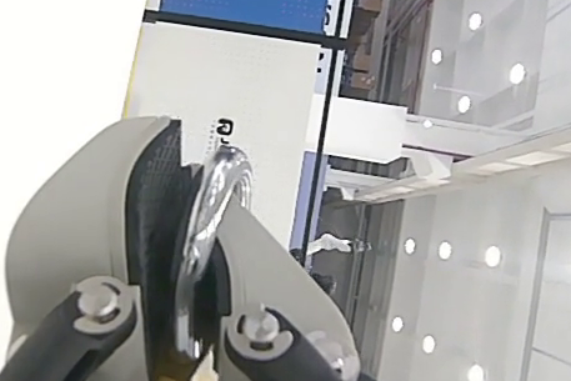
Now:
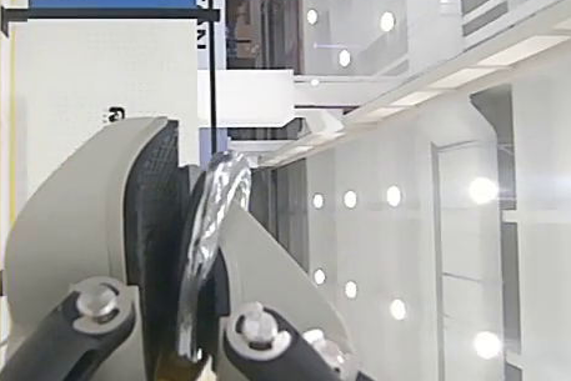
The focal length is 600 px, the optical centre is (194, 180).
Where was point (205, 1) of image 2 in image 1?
[331, 27]
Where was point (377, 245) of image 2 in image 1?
[466, 304]
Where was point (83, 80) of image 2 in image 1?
[197, 88]
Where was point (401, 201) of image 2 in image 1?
[500, 263]
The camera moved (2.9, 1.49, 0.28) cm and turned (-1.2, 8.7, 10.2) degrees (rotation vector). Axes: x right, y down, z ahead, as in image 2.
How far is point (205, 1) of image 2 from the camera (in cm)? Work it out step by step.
Same point in image 1: (331, 27)
Lens distortion: small
Without the rotation = (331, 27) rotated by (1.2, -8.7, -10.2) degrees = (209, 3)
Shift in x = 209 - 205 = 4 px, too small to triangulate
Depth by eye ≈ 338.8 cm
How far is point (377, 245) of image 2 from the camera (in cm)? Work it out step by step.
Same point in image 1: (466, 304)
Lens distortion: small
Without the rotation = (466, 304) rotated by (1.2, -8.7, -10.2) degrees = (377, 245)
Shift in x = 377 - 377 = 0 px, too small to triangulate
Depth by eye ≈ 718.9 cm
